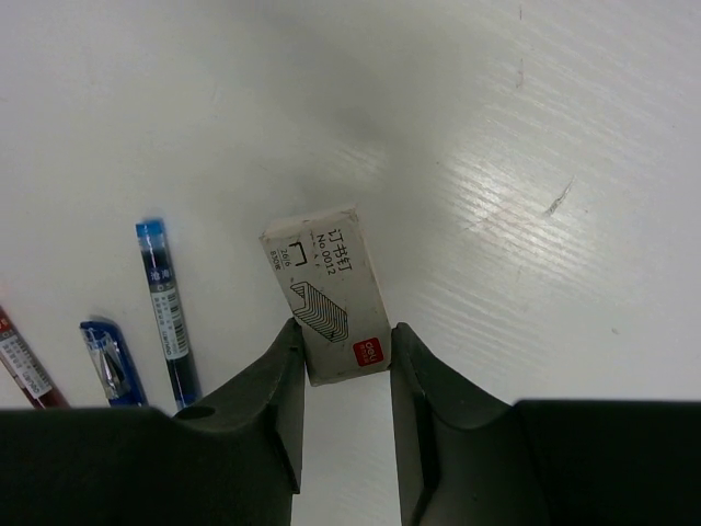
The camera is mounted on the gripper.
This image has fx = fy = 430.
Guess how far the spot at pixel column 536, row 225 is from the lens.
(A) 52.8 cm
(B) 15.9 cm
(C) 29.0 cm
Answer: B
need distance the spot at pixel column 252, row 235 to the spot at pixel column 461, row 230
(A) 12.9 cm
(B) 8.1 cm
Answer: B
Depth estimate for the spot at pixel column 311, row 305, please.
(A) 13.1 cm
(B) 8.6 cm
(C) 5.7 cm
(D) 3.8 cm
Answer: A
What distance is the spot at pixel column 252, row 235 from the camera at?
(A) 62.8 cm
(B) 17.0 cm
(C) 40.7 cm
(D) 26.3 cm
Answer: B
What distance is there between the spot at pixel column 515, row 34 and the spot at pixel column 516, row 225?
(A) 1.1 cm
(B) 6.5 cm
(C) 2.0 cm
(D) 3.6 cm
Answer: B
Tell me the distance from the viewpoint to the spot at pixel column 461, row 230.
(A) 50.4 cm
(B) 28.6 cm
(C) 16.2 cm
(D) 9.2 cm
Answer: C
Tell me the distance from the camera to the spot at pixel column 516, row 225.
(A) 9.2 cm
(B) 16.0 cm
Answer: B
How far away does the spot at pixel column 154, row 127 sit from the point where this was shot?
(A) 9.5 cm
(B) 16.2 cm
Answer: B
